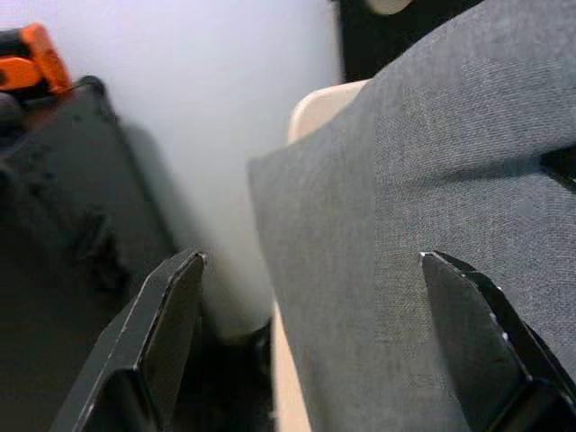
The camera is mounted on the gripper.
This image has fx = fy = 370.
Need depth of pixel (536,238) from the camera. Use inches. approximately 4.7 inches
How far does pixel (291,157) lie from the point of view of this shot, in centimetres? approximately 25.6 centimetres
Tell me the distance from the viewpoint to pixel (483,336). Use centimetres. approximately 7.9 centimetres
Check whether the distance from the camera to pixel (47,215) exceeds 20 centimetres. yes
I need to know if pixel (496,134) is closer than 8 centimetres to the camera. no
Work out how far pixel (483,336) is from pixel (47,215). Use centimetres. approximately 38.4 centimetres
